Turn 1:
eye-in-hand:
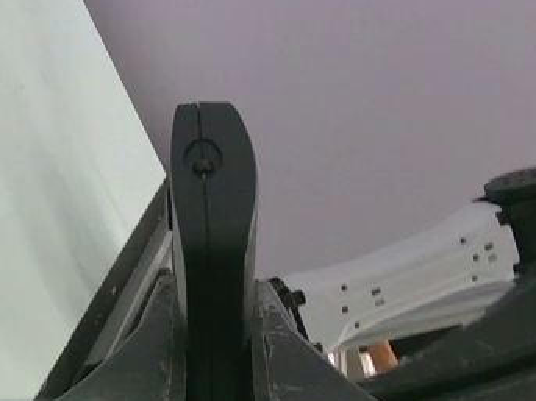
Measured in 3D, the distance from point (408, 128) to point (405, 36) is 11.4 centimeters.
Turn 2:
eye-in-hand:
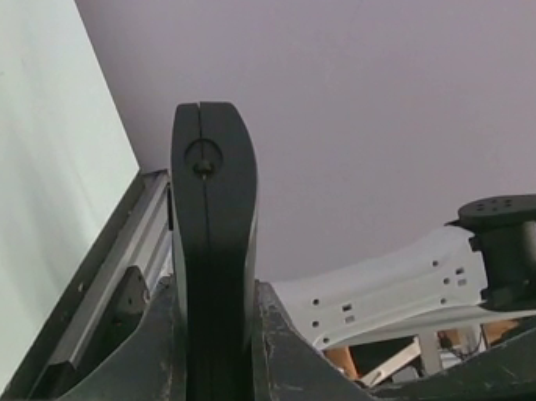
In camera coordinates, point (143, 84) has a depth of 75.1 centimeters.
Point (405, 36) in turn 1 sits 71.5 centimeters from the camera.
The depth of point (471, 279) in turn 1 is 50.0 centimeters.
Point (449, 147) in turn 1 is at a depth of 77.3 centimeters.
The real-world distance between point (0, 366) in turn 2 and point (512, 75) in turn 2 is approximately 61.9 centimeters.
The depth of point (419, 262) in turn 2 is 52.5 centimeters.
